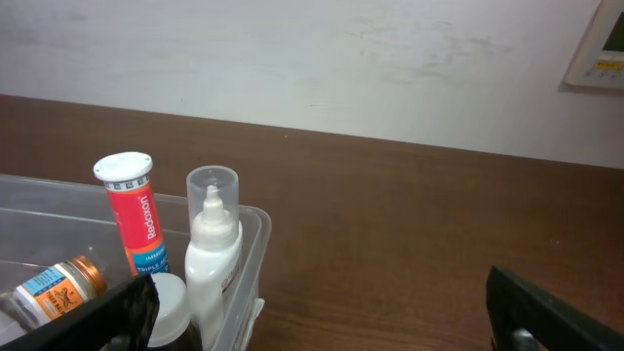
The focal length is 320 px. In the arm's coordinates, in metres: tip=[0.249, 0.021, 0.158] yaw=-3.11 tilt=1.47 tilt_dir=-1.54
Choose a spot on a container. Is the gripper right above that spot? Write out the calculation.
Container: pixel (57, 213)
Going straight down, the gripper lands: below the picture
Offset right in the picture ≈ -0.210 m
Offset up in the picture ≈ 0.146 m
Picture right, in the arm's axes = (cos(yaw), sin(yaw)) = (cos(-3.11), sin(-3.11)) = (-1.000, -0.032)
Picture up, in the arm's axes = (-sin(yaw), cos(yaw)) = (0.032, -1.000)
Move = offset right × picture right + offset up × picture up = -0.210 × (-1.000, -0.032) + 0.146 × (0.032, -1.000) = (0.215, -0.139) m
Goal = tip + move = (0.249, 0.021) + (0.215, -0.139) = (0.464, -0.118) m
Length of the move = √(0.215² + (-0.139)²) = 0.256 m
Lined up (within 0.02 m)? 0.256 ≥ 0.02, so no
